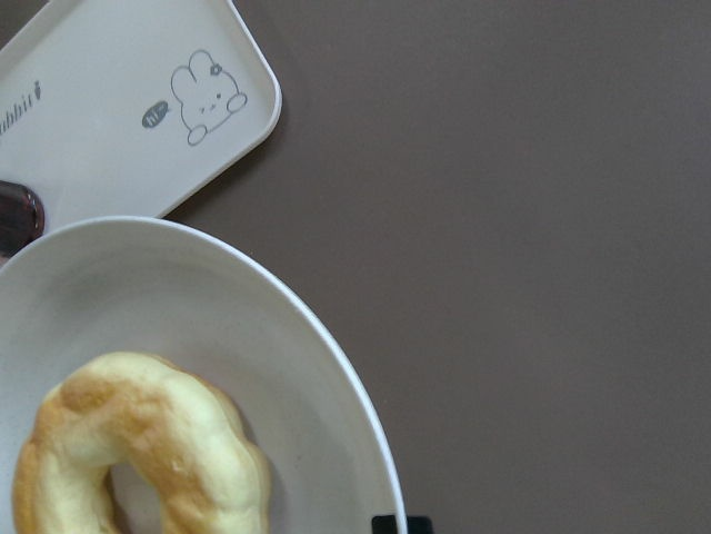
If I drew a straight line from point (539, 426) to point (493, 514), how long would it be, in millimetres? 64 millimetres
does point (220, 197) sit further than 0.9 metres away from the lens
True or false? false
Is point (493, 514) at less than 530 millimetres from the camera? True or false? true
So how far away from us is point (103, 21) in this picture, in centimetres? 44.6 centimetres
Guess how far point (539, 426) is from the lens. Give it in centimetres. 31.9 centimetres
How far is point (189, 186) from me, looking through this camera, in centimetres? 40.2 centimetres
